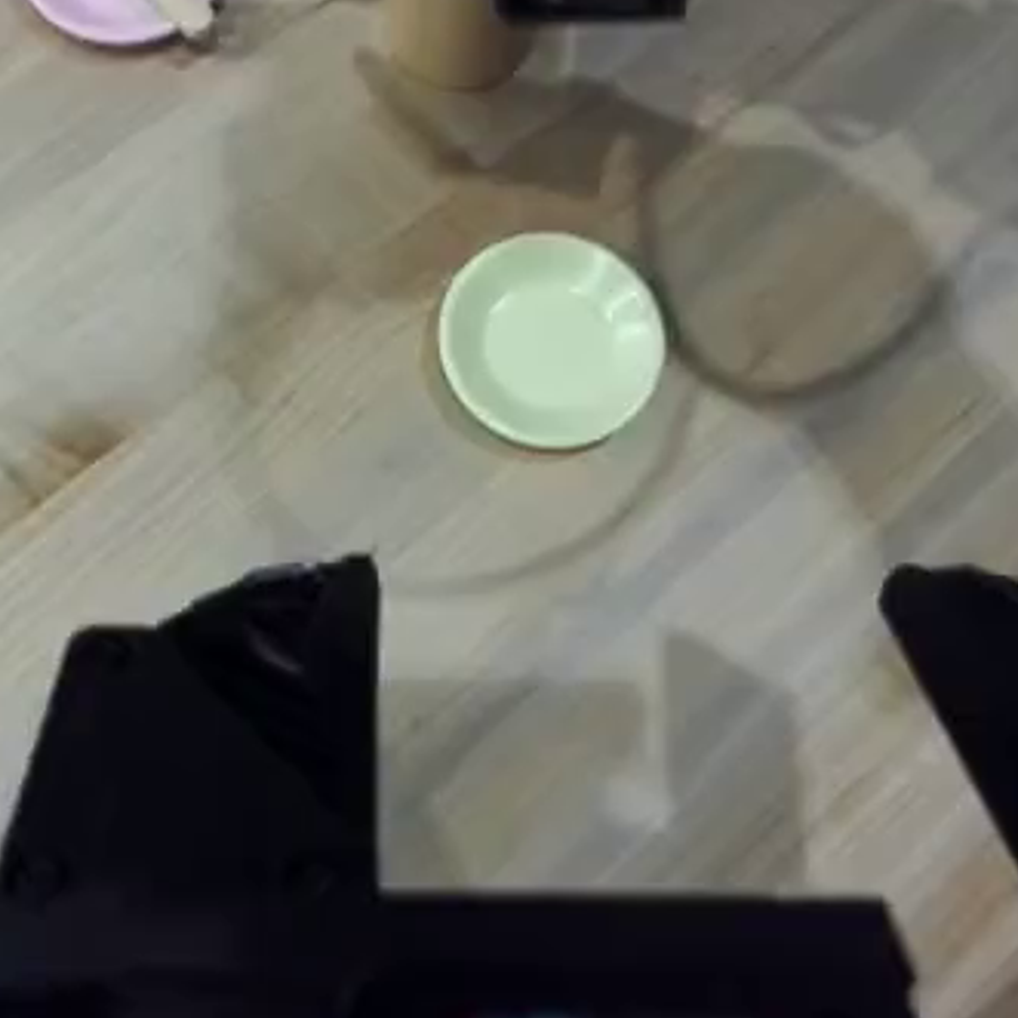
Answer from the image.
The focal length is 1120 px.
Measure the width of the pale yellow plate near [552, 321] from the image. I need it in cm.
7.8 centimeters
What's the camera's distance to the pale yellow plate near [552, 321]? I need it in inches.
15.8 inches
